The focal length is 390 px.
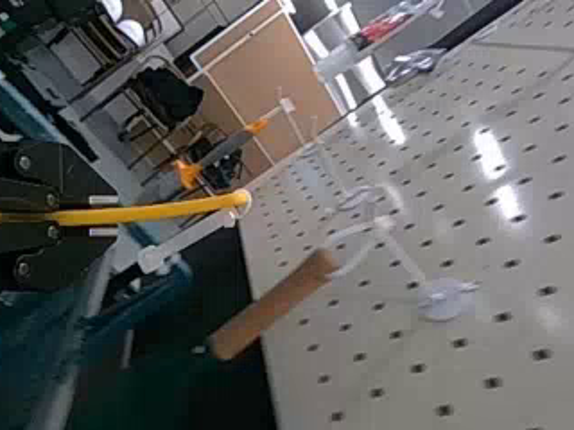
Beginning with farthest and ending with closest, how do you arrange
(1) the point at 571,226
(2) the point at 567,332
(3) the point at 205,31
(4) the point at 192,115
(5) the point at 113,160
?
(3) the point at 205,31 → (4) the point at 192,115 → (5) the point at 113,160 → (1) the point at 571,226 → (2) the point at 567,332

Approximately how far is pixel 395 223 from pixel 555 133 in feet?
0.47

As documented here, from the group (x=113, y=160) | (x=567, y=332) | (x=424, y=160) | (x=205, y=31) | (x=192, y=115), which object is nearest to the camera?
(x=567, y=332)

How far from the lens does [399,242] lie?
12.78 inches

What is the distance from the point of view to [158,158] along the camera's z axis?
11.014 ft

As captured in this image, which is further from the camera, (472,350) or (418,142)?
(418,142)

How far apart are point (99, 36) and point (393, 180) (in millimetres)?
2884

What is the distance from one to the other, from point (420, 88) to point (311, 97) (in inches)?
125.88

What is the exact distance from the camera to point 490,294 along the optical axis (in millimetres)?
248

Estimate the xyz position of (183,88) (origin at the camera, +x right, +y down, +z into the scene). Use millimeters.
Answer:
(-825, -1009, 3067)

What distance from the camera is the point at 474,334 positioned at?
0.770ft

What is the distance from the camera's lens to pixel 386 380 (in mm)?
245

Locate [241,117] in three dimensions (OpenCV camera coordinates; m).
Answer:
(-0.418, -0.885, 3.508)

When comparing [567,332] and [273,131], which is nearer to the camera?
[567,332]

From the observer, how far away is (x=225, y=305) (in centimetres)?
52.2

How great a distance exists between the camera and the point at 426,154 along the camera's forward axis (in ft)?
1.31

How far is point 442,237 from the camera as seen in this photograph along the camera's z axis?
30.4 cm

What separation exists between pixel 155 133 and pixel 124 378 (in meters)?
3.06

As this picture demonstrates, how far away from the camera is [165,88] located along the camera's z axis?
2933 millimetres

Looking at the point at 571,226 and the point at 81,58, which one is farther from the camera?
the point at 81,58

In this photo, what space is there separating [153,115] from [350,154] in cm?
273.7

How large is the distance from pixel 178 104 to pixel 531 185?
9.811 ft

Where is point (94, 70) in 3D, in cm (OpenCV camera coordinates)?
(-163.9, -122.8, 322.4)
